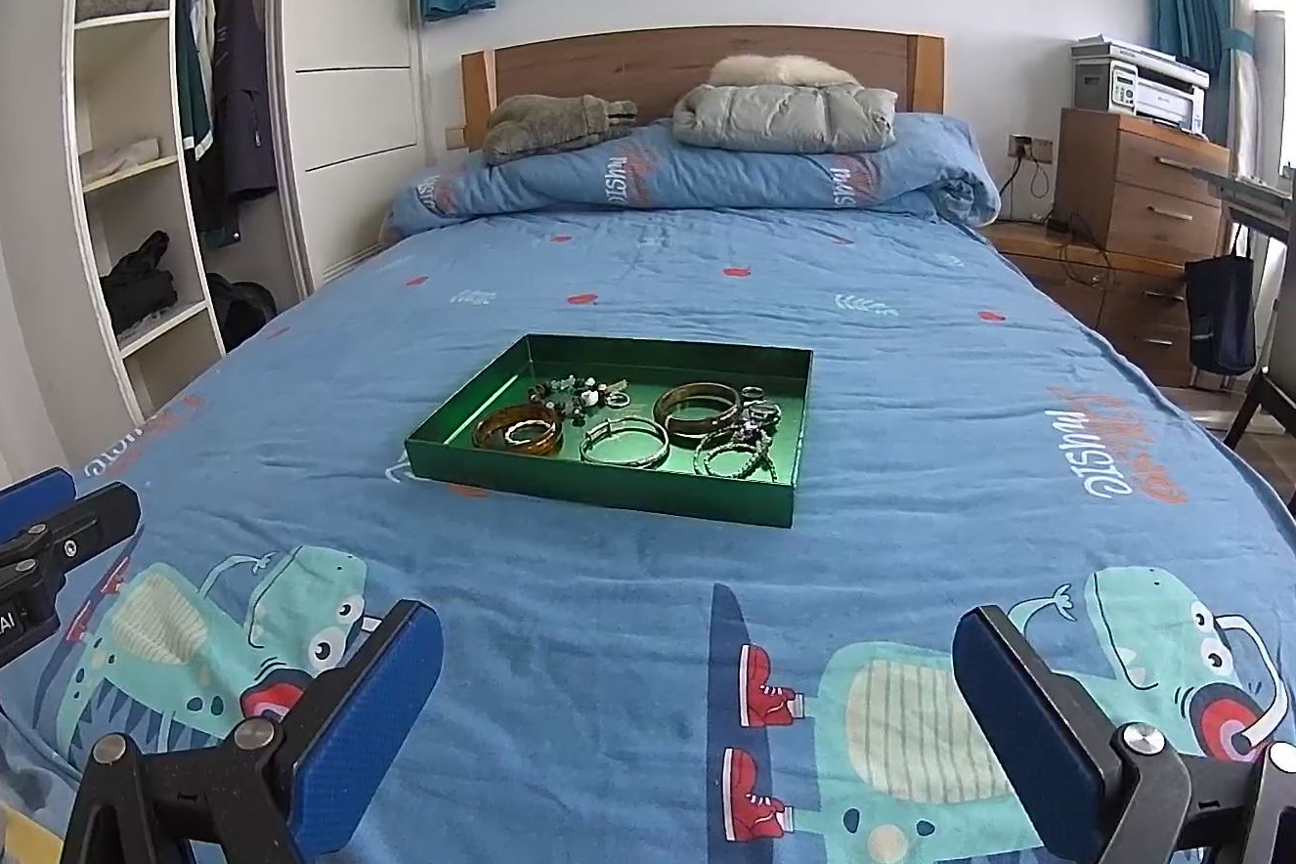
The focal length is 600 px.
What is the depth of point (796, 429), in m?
0.497
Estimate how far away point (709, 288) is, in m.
0.828
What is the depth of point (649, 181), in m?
1.366
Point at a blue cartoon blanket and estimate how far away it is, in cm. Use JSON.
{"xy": [697, 784], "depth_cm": 24.3}
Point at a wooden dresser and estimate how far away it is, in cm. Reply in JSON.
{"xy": [1132, 215], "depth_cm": 137.1}
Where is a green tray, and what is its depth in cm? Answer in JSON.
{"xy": [442, 449], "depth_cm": 42.7}
